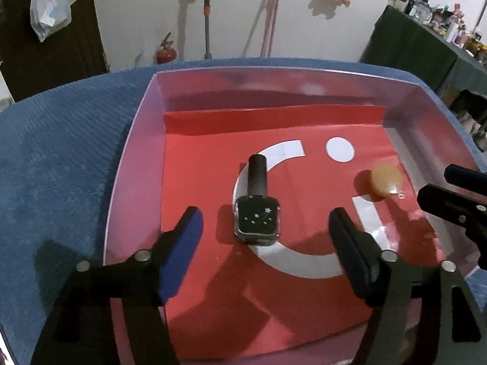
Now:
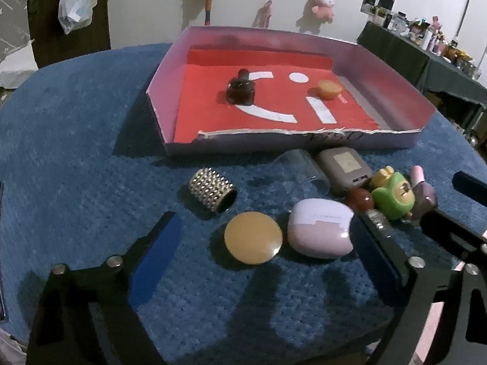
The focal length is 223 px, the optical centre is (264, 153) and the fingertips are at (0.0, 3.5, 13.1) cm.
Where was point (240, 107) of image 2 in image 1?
[257, 250]
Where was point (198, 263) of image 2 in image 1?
out of view
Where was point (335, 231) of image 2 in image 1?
out of view
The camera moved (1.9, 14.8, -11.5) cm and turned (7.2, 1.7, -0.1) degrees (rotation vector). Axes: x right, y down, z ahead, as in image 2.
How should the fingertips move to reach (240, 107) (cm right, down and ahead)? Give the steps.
Same point in image 1: (257, 250)
Lens distortion: small
Corrected for the turn = (257, 250) rotated by (-7.2, -1.7, 0.1) degrees = (249, 286)
Parallax in y = 286 - 107 = 179 px
Pixels from centre = 286 - 153 = 133 px
Depth = (focal length × move down - pixels from centre × move ahead) / parallax = (223 × 14.8 - 133 × (-11.5)) / 179 = (3300.4 - (-1529.5)) / 179 = 4829.9 / 179 = 27.0 cm
Right of the camera = (x - centre x) × depth / focal length = (240 - 264) × 27.0 / 223 = -2.9 cm
Down from the camera = (y - centre y) × depth / focal length = (107 - 153) × 27.0 / 223 = -5.6 cm
From the fingertips = (right, down, depth) - fingertips = (-2.9, -5.6, 27.0) - (0.0, 3.5, 13.1) = (-2.9, -9.1, 13.9) cm
Is that point where the fingertips would close? no
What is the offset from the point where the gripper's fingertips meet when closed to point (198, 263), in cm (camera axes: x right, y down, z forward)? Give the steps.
Same point in image 1: out of view, so can't triangulate
Depth ≈ 13.3 cm
Right of the camera ≈ -4.4 cm
Down from the camera ≈ 7.4 cm
From the fingertips = (right, down, depth) - fingertips = (-4.4, 7.4, 13.3) - (0.0, 3.5, 13.1) = (-4.4, 3.9, 0.2) cm
Is that point where the fingertips would close? no
